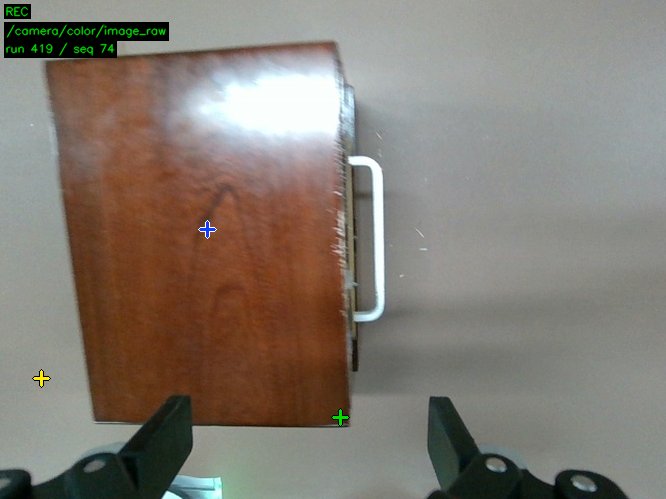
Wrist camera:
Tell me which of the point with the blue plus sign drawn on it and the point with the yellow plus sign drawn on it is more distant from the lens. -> the point with the yellow plus sign drawn on it
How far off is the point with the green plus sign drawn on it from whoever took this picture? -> approx. 37.7 cm
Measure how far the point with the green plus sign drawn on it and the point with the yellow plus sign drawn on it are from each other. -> approx. 54.1 cm
